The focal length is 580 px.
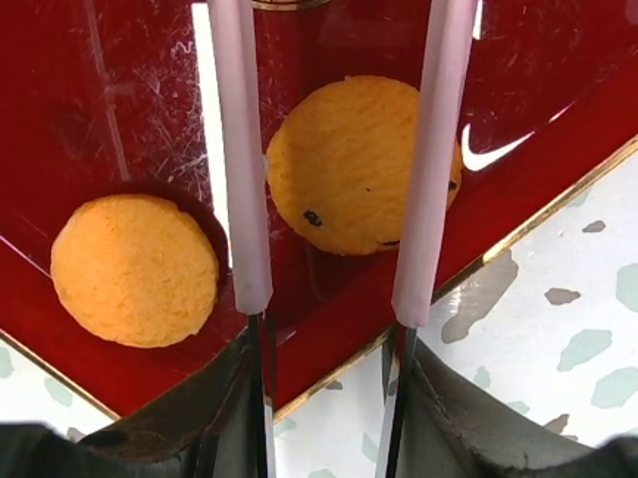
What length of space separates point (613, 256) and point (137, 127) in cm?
11.8

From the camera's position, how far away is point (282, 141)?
128 mm

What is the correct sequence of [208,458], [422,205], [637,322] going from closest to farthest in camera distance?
[208,458] → [422,205] → [637,322]

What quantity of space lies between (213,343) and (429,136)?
0.088 metres

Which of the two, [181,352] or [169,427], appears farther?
[181,352]

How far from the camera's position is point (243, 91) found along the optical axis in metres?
0.100

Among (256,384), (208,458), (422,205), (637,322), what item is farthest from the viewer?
(637,322)

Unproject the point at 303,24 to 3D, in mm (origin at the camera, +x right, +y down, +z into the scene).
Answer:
(-3, -45, 122)

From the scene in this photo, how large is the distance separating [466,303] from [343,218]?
1.69 inches

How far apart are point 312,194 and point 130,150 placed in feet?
0.146

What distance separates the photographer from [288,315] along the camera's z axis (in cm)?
15.2

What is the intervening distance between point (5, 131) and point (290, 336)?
85mm

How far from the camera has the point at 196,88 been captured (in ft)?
0.427

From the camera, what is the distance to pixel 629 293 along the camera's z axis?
14.4cm

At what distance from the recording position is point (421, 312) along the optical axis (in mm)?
105

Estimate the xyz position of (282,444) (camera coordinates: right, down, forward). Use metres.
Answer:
(-0.011, 0.063, 0.176)

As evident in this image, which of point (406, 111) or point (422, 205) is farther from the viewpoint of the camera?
point (406, 111)

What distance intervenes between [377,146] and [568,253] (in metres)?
0.057

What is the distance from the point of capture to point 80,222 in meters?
0.139

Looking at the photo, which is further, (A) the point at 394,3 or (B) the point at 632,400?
(B) the point at 632,400

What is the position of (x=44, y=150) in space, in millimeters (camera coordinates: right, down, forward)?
(-65, -21, 139)

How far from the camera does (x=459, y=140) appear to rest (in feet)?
0.428

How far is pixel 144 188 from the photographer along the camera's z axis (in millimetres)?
141
